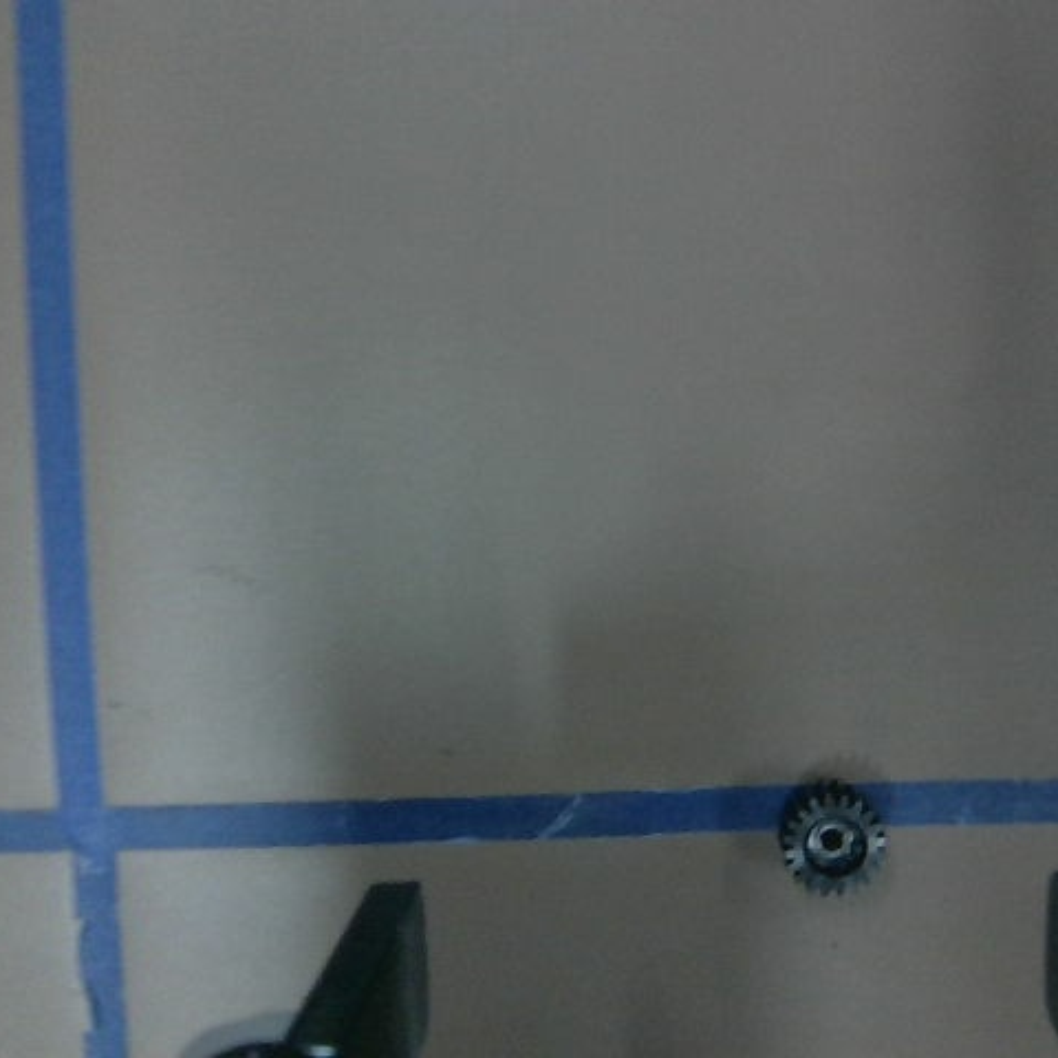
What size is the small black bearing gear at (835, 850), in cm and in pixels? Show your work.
Real size: about 2.4 cm
Edges: (808, 786), (852, 887)
Size in the image = sqrt((852 - 808)^2 + (887 - 786)^2) = 110 px
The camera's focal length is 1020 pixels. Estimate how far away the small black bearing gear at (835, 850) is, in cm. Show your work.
Depth = focal length * real size / size in the image = 1020 * 2.4 / 110 = 22.3 cm
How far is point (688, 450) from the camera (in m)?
0.214
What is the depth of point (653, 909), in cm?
22.4
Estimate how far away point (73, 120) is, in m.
0.208
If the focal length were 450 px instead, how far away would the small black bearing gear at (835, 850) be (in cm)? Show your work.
Depth = focal length * real size / size in the image = 450 * 2.4 / 110 = 9.8 cm
